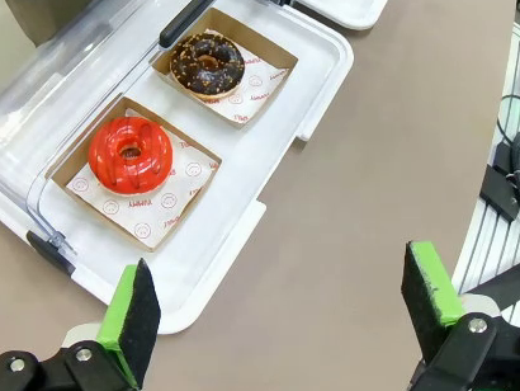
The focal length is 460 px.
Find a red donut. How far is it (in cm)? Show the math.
Position in the image: (130, 150)
Endpoints: (89, 155), (171, 155)
Span in pixels = 171 - 89 = 82 px
Real span ≈ 9.0 cm
Depth = focal length · real span / span in pixels = 460 · 9.0 / 82 = 50.5 cm
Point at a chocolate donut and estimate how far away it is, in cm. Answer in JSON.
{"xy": [206, 61], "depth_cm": 56.8}
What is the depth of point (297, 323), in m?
0.459
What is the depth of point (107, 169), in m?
0.470
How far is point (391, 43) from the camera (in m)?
0.670
